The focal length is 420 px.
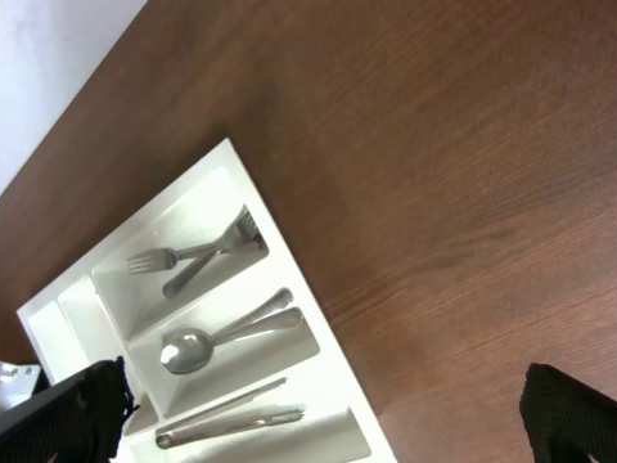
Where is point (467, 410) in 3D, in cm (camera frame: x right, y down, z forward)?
(14.5, 16.4, 37.6)

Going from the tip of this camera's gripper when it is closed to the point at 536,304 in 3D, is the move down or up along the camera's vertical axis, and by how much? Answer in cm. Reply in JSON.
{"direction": "down", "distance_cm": 2.6}

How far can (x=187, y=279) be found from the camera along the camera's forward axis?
19.47 inches

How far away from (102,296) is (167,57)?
29.0 cm

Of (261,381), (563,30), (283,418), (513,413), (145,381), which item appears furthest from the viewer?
(145,381)

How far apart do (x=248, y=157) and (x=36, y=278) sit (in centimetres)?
43.0

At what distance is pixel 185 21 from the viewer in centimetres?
45.9

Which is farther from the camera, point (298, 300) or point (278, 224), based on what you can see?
point (278, 224)

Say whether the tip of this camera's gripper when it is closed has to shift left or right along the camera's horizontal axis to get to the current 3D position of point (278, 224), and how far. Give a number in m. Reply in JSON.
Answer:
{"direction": "left", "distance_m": 0.034}

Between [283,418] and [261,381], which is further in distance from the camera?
[283,418]

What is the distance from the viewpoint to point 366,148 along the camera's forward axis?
0.386 meters

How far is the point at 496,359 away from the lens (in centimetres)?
35.8

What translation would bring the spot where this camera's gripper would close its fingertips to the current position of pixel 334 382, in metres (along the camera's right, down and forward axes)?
(0.025, 0.122, 0.338)

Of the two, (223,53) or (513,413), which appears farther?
(223,53)

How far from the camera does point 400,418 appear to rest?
0.406 m

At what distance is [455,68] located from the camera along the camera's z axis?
13.50 inches

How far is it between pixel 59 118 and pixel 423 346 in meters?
0.548

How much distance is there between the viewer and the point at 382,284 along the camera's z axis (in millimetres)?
397

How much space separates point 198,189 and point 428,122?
234mm

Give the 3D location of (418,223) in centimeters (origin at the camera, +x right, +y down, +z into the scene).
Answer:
(9.9, -0.8, 37.4)

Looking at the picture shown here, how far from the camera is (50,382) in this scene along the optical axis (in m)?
0.580

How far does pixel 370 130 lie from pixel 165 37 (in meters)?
0.270

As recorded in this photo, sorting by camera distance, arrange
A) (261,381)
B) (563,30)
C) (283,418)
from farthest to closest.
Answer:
(283,418) → (261,381) → (563,30)

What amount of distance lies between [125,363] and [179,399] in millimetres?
112

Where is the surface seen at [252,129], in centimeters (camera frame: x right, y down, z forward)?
(-5.8, -10.7, 43.9)

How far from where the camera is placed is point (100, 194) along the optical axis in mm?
555

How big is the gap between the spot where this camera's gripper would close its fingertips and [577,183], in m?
0.309
